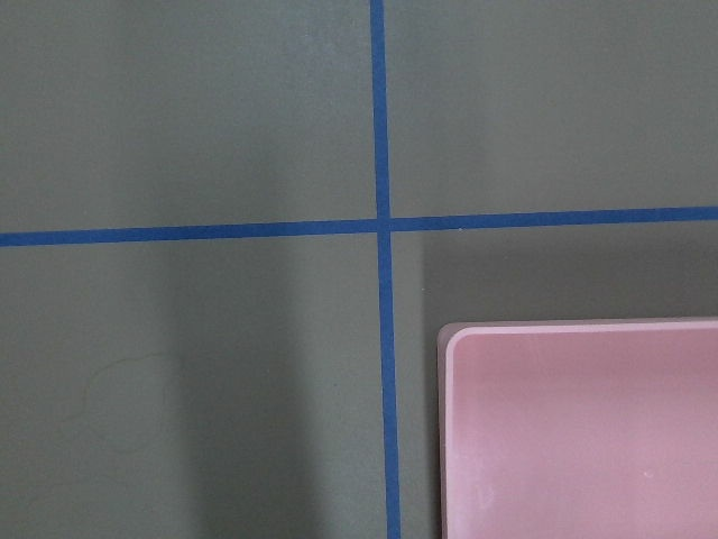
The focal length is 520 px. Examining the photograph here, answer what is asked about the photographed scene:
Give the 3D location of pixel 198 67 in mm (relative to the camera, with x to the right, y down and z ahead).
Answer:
(-121, -149, 386)

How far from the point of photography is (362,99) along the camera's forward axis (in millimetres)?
385

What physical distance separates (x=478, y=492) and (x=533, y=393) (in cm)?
8.3

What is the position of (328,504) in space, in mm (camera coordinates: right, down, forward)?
(-24, 177, 387)

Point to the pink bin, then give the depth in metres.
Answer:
[583, 427], 0.379 metres

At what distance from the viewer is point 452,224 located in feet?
1.264

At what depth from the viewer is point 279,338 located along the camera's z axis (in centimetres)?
38.7

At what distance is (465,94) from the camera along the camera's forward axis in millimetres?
384

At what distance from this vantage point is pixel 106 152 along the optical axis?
0.387m

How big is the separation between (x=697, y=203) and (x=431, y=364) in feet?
0.754

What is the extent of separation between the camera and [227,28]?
386 millimetres

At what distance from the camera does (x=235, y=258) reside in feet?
1.270

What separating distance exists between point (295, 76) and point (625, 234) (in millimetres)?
271

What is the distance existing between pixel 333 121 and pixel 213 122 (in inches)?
3.52

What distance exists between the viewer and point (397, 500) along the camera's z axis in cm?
38.6
